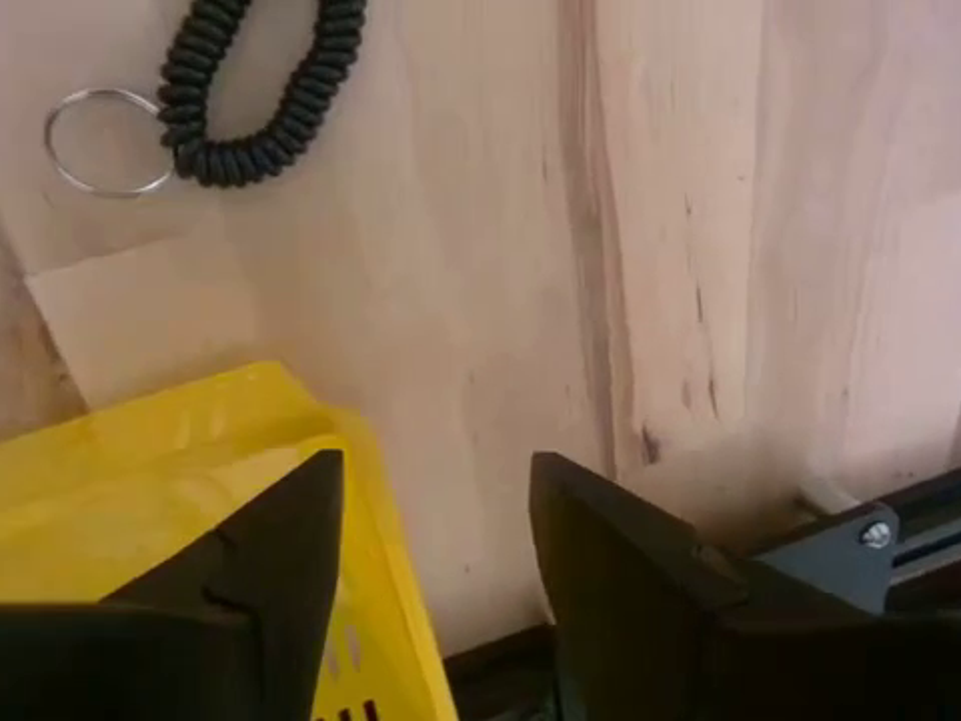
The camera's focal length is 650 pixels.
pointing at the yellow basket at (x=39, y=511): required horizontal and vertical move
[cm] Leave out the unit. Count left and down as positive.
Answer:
7.5, 1.0
